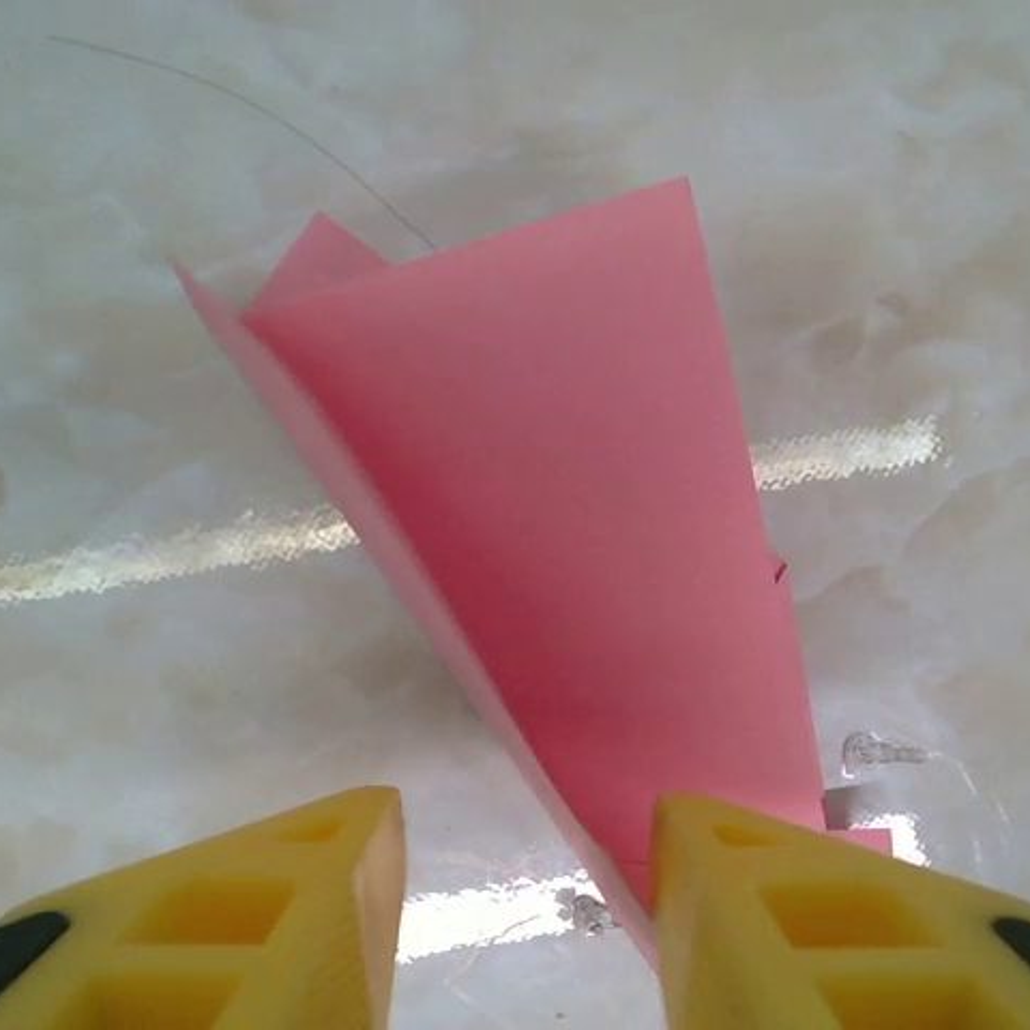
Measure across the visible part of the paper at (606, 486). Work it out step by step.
Real size: about 10.7 cm
Opposite edges: (445, 253), (821, 796)
Size in pixels = sqrt((821 - 445)^2 + (796 - 253)^2) = 660 px
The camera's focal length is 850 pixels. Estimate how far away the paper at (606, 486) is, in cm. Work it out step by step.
Distance = focal length * real size / size in pixels = 850 * 10.7 / 660 = 13.8 cm
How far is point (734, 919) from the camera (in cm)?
6.4
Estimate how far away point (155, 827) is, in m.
0.14
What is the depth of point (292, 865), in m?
0.07
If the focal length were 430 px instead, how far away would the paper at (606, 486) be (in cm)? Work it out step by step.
Distance = focal length * real size / size in pixels = 430 * 10.7 / 660 = 7.0 cm
